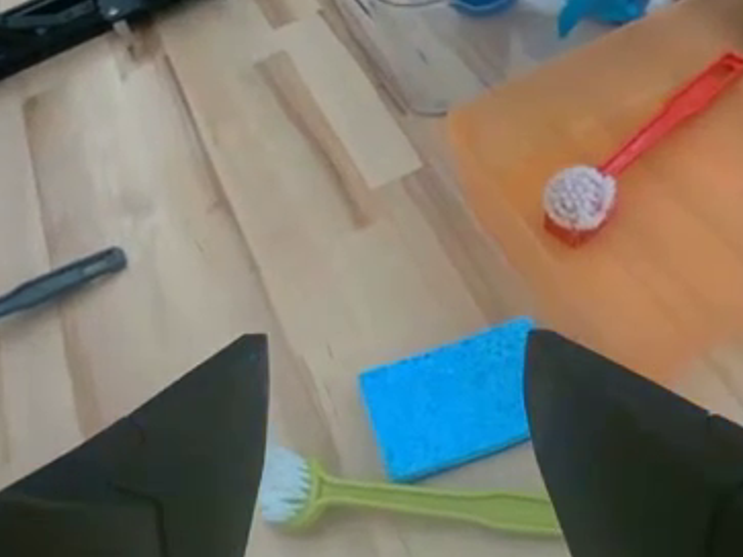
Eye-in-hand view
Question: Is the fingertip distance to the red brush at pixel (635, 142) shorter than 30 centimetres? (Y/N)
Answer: N

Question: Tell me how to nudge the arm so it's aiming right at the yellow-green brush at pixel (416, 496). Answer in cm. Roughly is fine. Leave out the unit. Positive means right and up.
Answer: [3, -18]

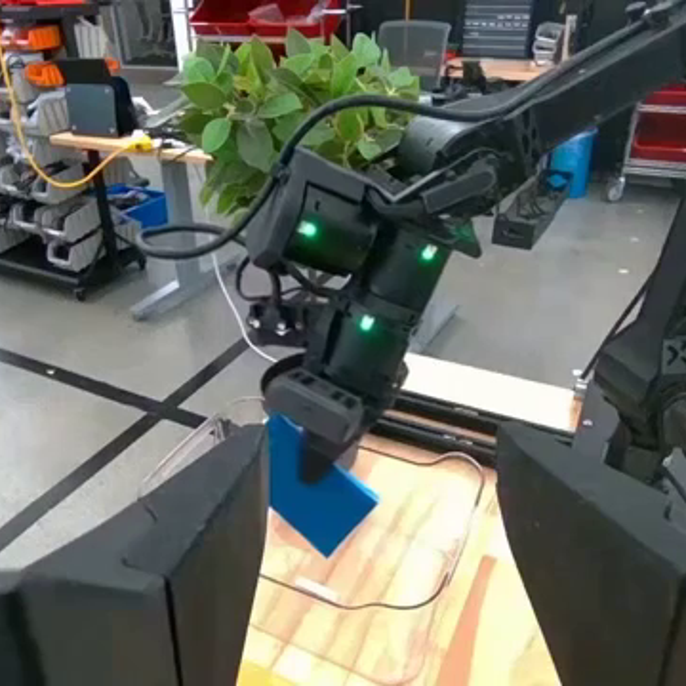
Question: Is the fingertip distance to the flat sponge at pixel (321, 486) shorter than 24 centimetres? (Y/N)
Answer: N

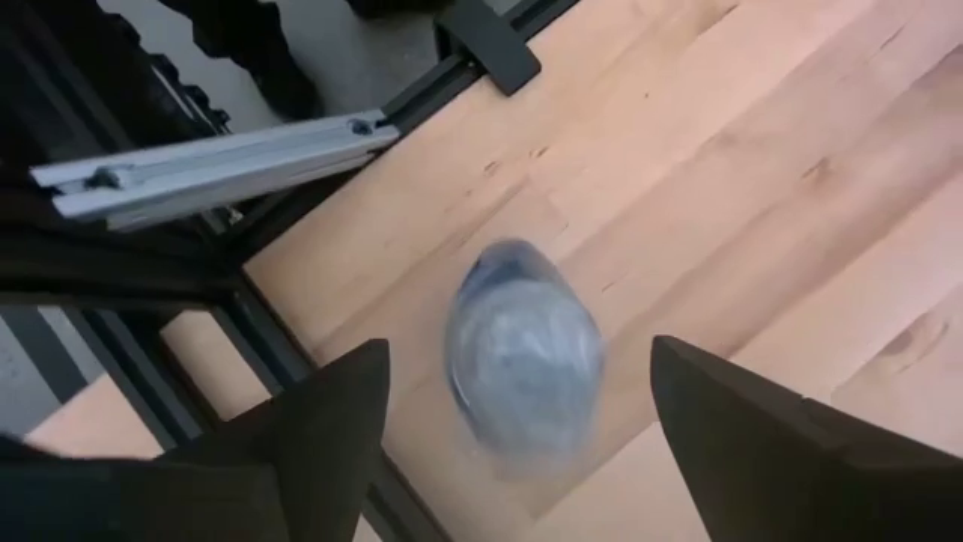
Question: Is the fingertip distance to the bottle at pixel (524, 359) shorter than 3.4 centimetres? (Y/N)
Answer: N

